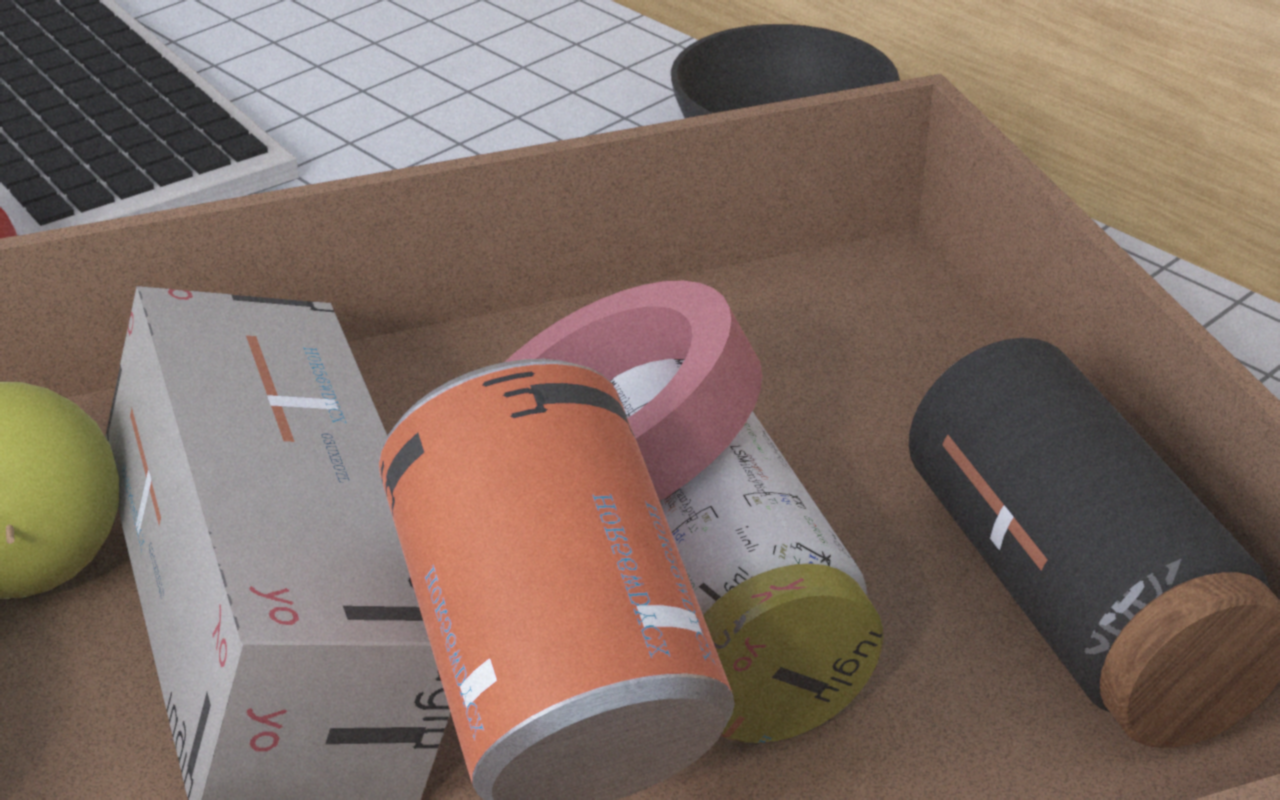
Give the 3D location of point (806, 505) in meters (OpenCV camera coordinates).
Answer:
(0.054, 0.034, 0.639)

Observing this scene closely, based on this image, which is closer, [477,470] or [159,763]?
[477,470]

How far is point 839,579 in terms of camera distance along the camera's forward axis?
0.611 metres

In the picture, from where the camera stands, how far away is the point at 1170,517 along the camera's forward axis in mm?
626

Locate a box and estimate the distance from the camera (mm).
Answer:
(270,554), 589 mm

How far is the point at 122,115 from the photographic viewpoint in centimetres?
94.3

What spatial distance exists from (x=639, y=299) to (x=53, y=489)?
208 mm

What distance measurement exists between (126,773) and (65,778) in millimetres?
19

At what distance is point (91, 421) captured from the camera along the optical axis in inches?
26.96

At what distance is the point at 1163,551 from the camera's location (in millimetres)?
614

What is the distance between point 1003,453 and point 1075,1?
0.459 m

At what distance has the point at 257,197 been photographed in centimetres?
77.2

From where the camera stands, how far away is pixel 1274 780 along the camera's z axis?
0.532m

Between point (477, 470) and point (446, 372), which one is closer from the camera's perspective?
point (477, 470)

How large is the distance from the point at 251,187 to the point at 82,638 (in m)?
0.296

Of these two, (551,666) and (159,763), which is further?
(159,763)

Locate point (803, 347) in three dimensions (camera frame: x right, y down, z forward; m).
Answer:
(0.067, -0.022, 0.817)

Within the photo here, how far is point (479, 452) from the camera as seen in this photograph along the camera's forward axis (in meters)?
0.544
